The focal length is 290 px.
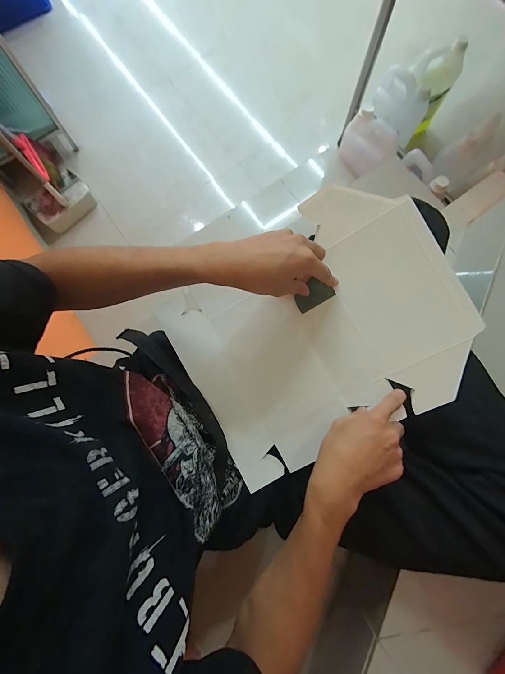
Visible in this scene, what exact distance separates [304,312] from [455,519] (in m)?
0.293

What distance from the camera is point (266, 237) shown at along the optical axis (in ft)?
1.027

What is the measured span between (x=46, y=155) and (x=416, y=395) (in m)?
1.558

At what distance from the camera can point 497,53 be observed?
1.570 m

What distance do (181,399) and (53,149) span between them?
55.24 inches

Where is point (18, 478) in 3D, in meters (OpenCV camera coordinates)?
(-0.160, 0.097, 0.199)

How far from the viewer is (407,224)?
0.341 m

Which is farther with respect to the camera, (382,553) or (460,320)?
(382,553)

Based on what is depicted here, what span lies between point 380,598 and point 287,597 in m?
0.222

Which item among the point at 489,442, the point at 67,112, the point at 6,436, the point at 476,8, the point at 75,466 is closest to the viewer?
the point at 6,436

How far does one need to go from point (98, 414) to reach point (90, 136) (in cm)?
150.4

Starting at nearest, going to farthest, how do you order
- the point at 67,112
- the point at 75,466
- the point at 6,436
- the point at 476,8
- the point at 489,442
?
the point at 6,436 → the point at 75,466 → the point at 489,442 → the point at 67,112 → the point at 476,8

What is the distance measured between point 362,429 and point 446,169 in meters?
1.113

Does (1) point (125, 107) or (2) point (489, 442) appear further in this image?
(1) point (125, 107)

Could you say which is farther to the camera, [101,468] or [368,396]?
[368,396]

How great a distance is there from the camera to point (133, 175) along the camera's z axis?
4.260 ft

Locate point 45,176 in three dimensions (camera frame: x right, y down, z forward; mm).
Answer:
(-777, -604, 1096)

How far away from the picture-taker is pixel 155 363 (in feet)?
1.352

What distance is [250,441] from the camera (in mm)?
396

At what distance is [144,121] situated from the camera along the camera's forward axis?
1.410 m

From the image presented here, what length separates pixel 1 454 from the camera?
202 mm

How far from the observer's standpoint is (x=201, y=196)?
129.7 centimetres

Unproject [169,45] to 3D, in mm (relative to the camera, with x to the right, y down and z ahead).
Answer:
(-403, -1411, 1414)
